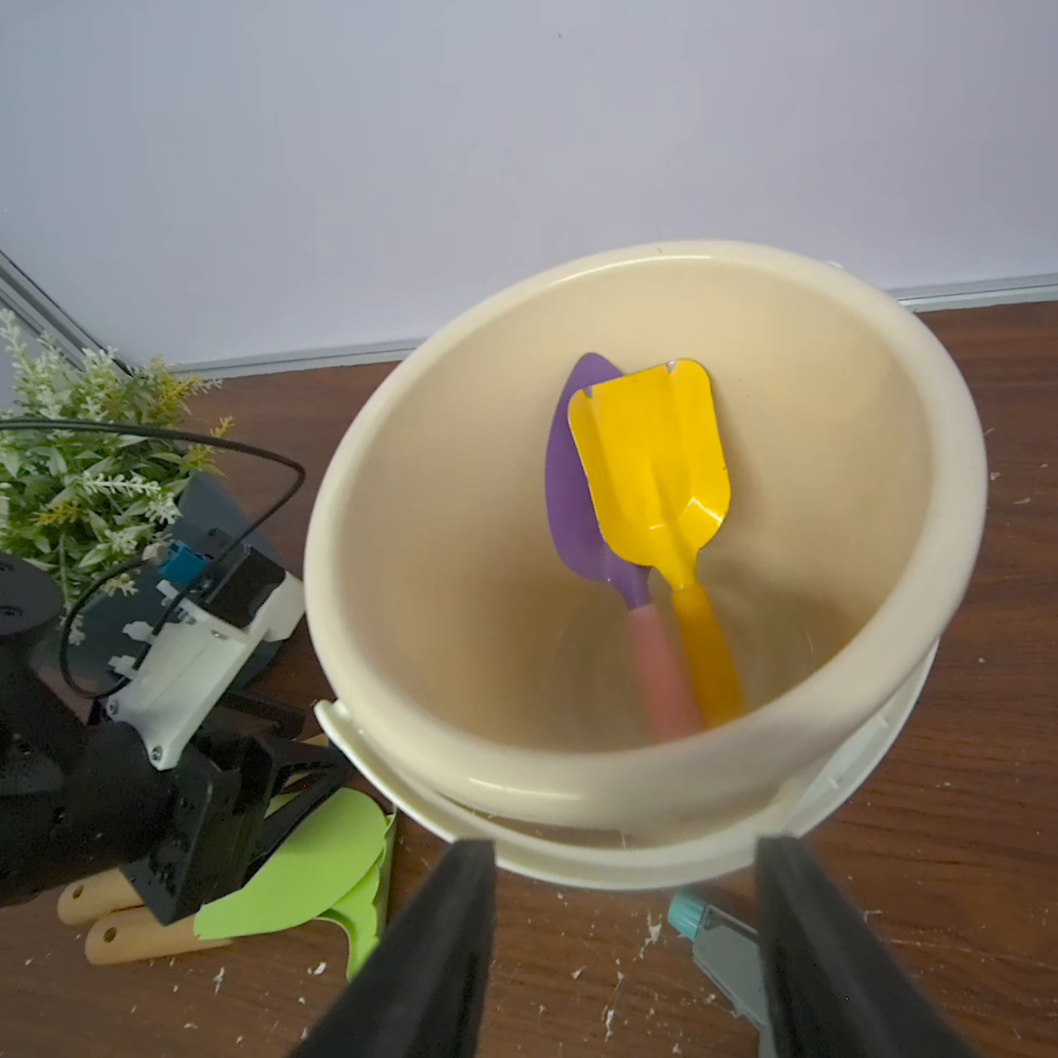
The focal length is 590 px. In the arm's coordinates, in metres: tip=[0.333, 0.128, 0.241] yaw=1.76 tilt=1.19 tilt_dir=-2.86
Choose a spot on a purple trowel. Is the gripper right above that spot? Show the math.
Purple trowel: at (596, 560)
Spot straight below the gripper: (716, 1004)
Gap right in the image ≈ -0.030 m
Gap up in the image ≈ 0.157 m
Image right, in the arm's axes = (cos(yaw), sin(yaw)) = (cos(1.76), sin(1.76)) = (-0.188, 0.982)
Image up, in the arm's axes = (-sin(yaw), cos(yaw)) = (-0.982, -0.188)
Move = gap right · image right + gap up · image up = -0.030 · (-0.188, 0.982) + 0.157 · (-0.982, -0.188) = (-0.149, -0.059) m
Target = tip + move = (0.333, 0.128) + (-0.149, -0.059) = (0.184, 0.069) m
Distance to move = √((-0.149)² + (-0.059)²) = 0.160 m
Lined up (within 0.02 m)? 0.160 ≥ 0.02, so no
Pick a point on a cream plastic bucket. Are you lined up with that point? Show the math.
Cream plastic bucket: at (837, 376)
Spot straight below the gripper: (716, 1004)
Gap right in the image ≈ 0.079 m
Gap up in the image ≈ 0.163 m
Image right, in the arm's axes = (cos(yaw), sin(yaw)) = (cos(1.76), sin(1.76)) = (-0.188, 0.982)
Image up, in the arm's axes = (-sin(yaw), cos(yaw)) = (-0.982, -0.188)
Move = gap right · image right + gap up · image up = 0.079 · (-0.188, 0.982) + 0.163 · (-0.982, -0.188) = (-0.175, 0.047) m
Target = tip + move = (0.333, 0.128) + (-0.175, 0.047) = (0.158, 0.175) m
Distance to move = √((-0.175)² + 0.047²) = 0.181 m
Lined up (within 0.02 m)? 0.181 ≥ 0.02, so no
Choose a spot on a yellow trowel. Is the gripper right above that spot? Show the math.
Yellow trowel: at (643, 420)
Spot straight below the gripper: (716, 1004)
Gap right in the image ≈ 0.003 m
Gap up in the image ≈ 0.196 m
Image right, in the arm's axes = (cos(yaw), sin(yaw)) = (cos(1.76), sin(1.76)) = (-0.188, 0.982)
Image up, in the arm's axes = (-sin(yaw), cos(yaw)) = (-0.982, -0.188)
Move = gap right · image right + gap up · image up = 0.003 · (-0.188, 0.982) + 0.196 · (-0.982, -0.188) = (-0.193, -0.034) m
Target = tip + move = (0.333, 0.128) + (-0.193, -0.034) = (0.140, 0.094) m
Distance to move = √((-0.193)² + (-0.034)²) = 0.196 m
Lined up (within 0.02 m)? 0.196 ≥ 0.02, so no
